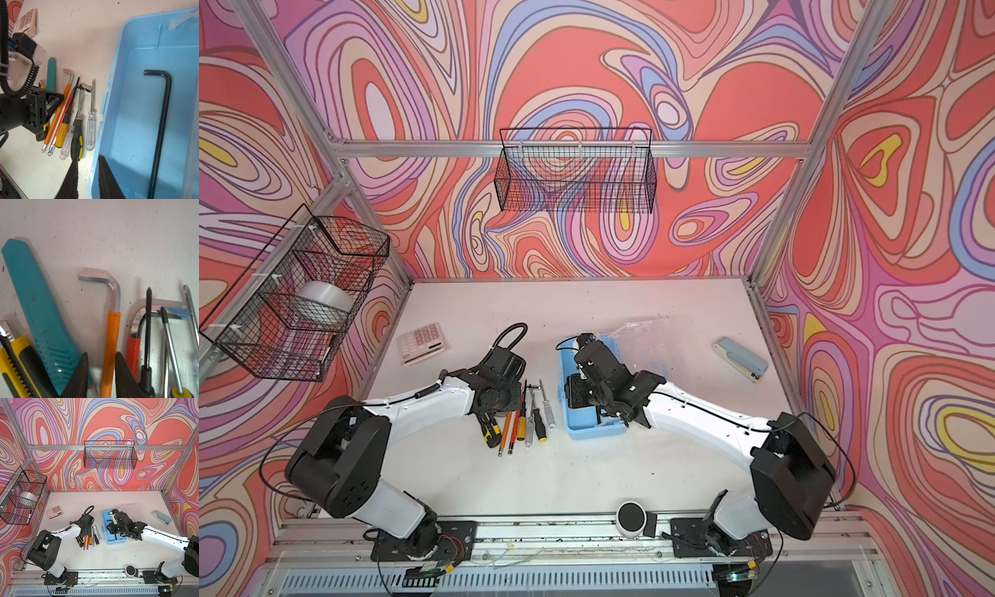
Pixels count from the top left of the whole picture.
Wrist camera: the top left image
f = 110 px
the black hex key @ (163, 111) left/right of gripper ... right
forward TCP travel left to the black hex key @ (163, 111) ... 0.096m
